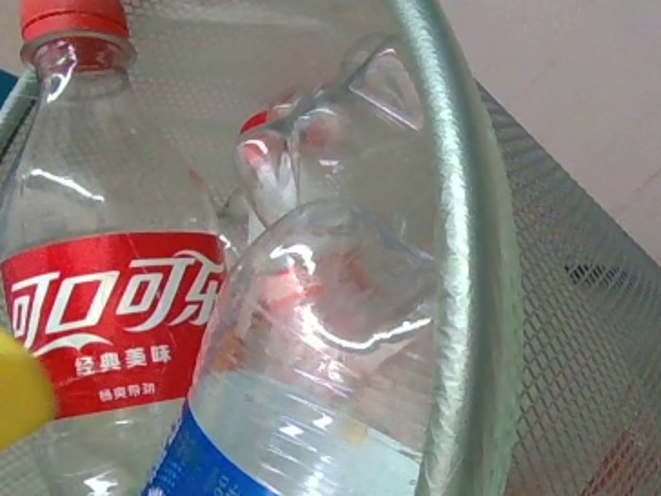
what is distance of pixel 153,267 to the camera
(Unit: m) 0.188
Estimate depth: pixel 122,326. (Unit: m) 0.183
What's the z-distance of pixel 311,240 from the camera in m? 0.142
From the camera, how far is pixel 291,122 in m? 0.172
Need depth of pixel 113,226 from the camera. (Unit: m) 0.196
